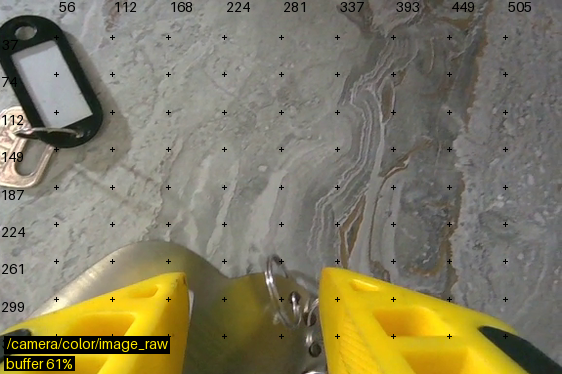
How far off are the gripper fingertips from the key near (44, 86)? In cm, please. Roughly 9.2 centimetres
